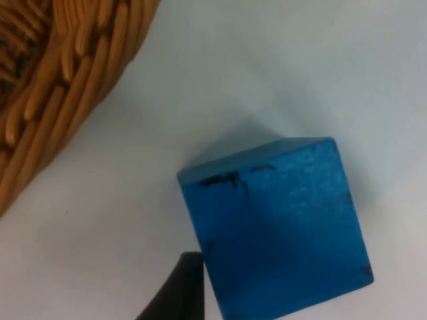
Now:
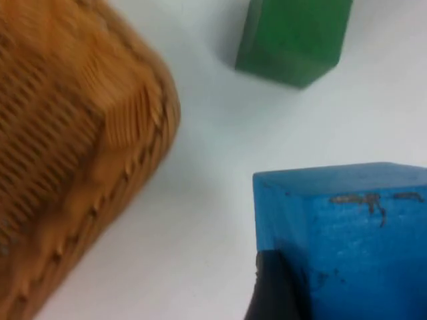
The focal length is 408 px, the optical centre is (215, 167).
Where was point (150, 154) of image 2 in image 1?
[108, 40]
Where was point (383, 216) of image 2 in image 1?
moved
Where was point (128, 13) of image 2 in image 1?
out of view
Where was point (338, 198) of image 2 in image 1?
moved
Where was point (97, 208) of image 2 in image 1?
[13, 141]
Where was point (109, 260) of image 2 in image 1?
[77, 216]
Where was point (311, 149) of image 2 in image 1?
[385, 51]
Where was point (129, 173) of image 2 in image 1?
[68, 76]
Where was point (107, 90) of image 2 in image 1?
out of view
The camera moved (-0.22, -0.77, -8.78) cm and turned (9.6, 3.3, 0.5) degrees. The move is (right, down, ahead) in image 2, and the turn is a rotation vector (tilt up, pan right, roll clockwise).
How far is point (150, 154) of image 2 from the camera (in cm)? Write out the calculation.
Same point in image 1: (108, 40)
Lens distortion: small
Corrected for the turn = (108, 40) rotated by (-9.6, -3.3, -0.5) degrees = (86, 111)
Parallax in x = 86 - 150 = -64 px
Pixels from centre = 86 - 215 = -129 px
Depth = (focal length * move right - pixels from centre * move ahead) / parallax = (408 * (-0.22) - (-129) * (-8.78)) / (-64) = (-89.76 - 1132.62) / (-64) = -1222.38 / (-64) = 19.1 cm
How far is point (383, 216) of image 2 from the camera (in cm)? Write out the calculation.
Same point in image 1: it moved, so can't triangulate
Estimated depth ~ 9.7 cm
